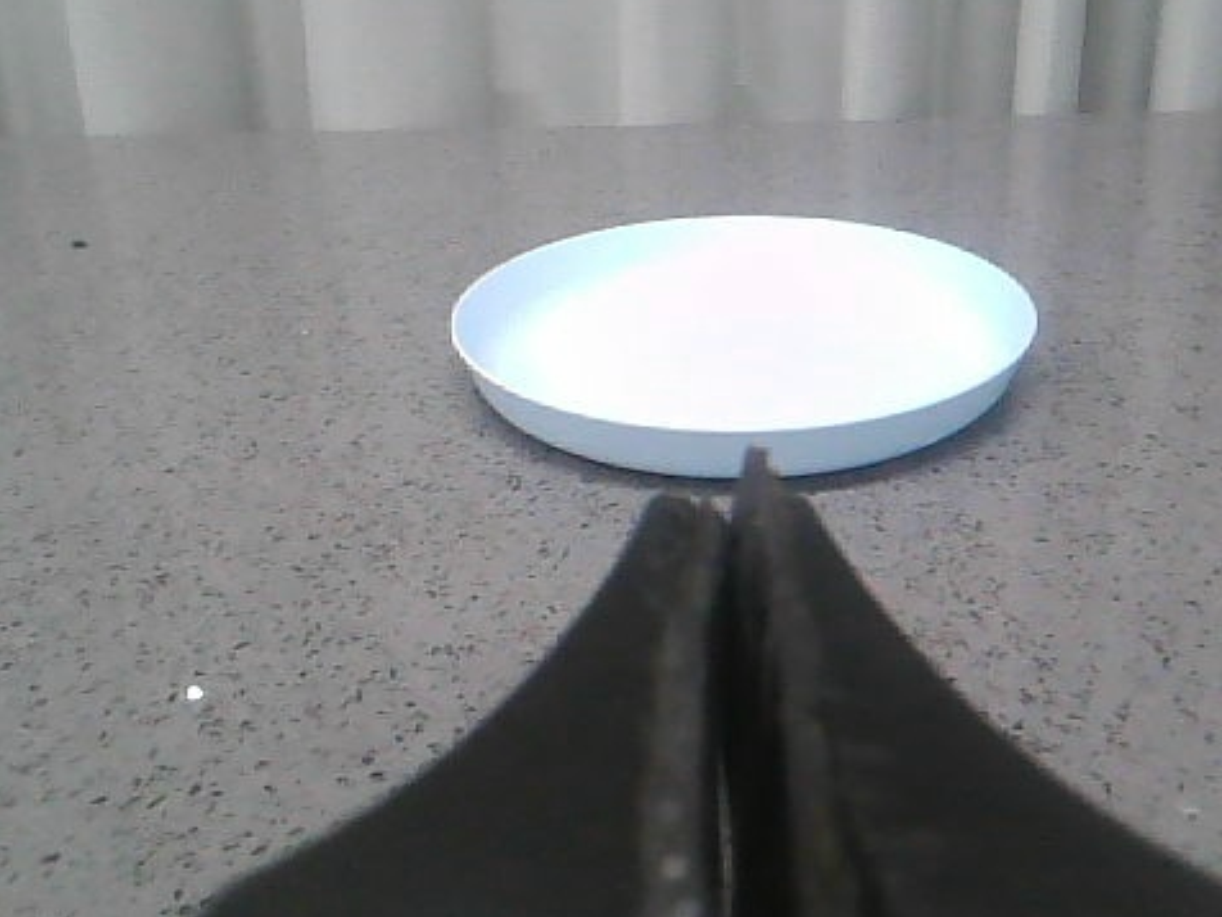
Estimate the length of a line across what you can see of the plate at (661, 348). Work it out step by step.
Real size ≈ 17.4 cm
Edges: (455, 346), (1028, 346)
Apparent size = 1028 - 455 = 573 px
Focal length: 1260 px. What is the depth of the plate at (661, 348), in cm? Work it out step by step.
Depth = focal length × real size / apparent size = 1260 × 17.4 / 573 = 38.3 cm
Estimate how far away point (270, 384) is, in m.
0.402
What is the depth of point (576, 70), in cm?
74.2
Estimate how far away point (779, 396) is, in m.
0.382
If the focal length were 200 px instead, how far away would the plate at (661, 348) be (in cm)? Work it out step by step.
Depth = focal length × real size / apparent size = 200 × 17.4 / 573 = 6.1 cm
